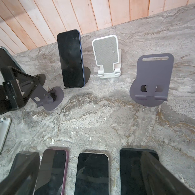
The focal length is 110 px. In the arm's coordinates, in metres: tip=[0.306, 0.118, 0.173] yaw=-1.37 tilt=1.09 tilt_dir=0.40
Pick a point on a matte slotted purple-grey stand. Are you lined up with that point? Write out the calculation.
Matte slotted purple-grey stand: pixel (154, 79)
Going straight down, the gripper lands at: (117, 165)
Offset right in the image ~ 0.100 m
Offset up in the image ~ 0.130 m
Image right, in the arm's axes = (cos(yaw), sin(yaw)) = (cos(-1.37), sin(-1.37)) = (0.199, -0.980)
Image up, in the arm's axes = (-sin(yaw), cos(yaw)) = (0.980, 0.199)
Move = offset right * image right + offset up * image up = 0.100 * (0.199, -0.980) + 0.130 * (0.980, 0.199) = (0.147, -0.072) m
New position = tip + move = (0.306, 0.118) + (0.147, -0.072) = (0.453, 0.046) m
Distance to move = sqrt(0.147**2 + (-0.072)**2) = 0.164 m
Lined up (within 0.02 m)? 0.164 >= 0.02, so no
